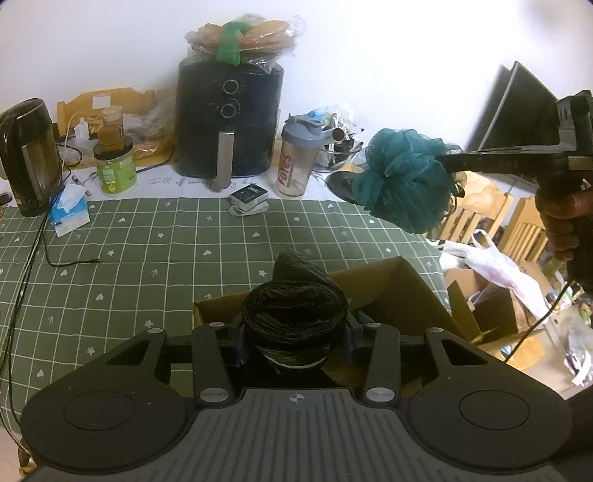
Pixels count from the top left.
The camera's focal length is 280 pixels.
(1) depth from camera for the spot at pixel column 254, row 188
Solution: 596 millimeters
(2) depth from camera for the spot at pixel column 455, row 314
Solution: 583 millimeters
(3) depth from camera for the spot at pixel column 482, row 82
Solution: 850 millimeters
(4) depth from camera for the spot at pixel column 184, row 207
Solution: 548 millimeters
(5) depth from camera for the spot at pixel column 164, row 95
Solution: 723 millimeters
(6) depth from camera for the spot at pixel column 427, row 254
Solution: 596 millimeters
